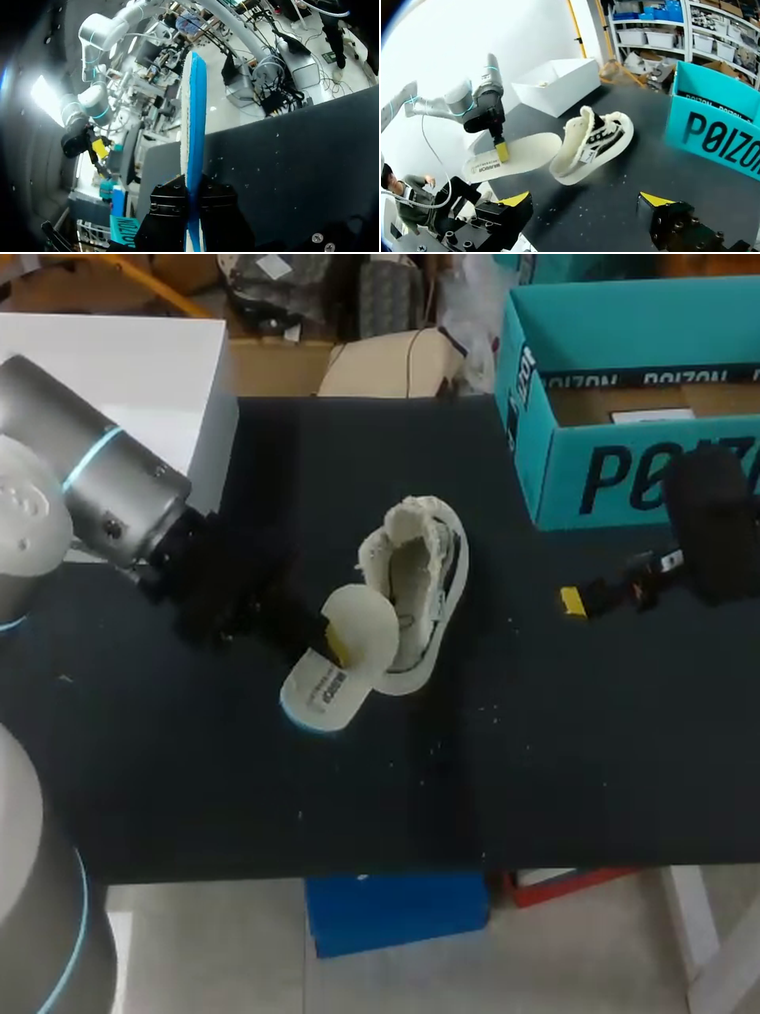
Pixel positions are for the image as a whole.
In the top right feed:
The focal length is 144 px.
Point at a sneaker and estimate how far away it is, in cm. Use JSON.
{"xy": [594, 143], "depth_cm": 32.2}
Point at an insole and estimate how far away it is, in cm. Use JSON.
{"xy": [521, 152], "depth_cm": 28.8}
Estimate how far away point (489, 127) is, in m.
0.281
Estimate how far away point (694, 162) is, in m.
0.295
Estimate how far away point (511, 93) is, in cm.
142.4
